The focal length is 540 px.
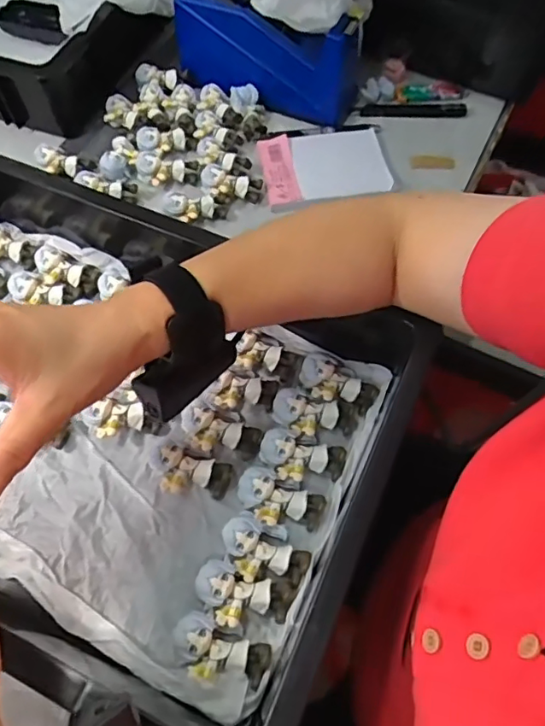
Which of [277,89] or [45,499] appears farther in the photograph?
[277,89]

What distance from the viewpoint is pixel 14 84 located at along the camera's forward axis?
529 mm

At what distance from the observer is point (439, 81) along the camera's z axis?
51.4 centimetres

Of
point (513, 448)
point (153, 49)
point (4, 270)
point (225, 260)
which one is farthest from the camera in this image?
point (153, 49)

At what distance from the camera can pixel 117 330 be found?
0.287m

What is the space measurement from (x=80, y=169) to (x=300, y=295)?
30.7 cm

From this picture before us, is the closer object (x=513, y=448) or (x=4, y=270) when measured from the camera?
(x=513, y=448)

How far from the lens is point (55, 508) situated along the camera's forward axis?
392 millimetres

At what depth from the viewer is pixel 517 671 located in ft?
0.795

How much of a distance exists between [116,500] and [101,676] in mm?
111

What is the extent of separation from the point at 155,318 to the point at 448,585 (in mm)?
211

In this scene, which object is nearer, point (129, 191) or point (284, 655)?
point (284, 655)

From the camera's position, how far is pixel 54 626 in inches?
13.62

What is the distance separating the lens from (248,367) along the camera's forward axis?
1.417 feet

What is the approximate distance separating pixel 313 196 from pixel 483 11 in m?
0.196

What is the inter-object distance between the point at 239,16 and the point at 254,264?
0.970 ft

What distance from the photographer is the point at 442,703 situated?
0.857 ft

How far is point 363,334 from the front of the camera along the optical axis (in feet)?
1.418

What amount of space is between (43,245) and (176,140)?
6.74 inches

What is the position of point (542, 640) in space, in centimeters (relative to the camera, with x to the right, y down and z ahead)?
(12.0, 12.4, 24.2)

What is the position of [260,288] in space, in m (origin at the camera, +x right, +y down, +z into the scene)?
(-0.007, -0.045, 0.329)

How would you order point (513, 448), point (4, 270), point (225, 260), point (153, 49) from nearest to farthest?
point (513, 448), point (225, 260), point (4, 270), point (153, 49)

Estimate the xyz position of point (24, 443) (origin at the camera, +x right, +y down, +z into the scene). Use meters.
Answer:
(-0.116, 0.038, 0.253)
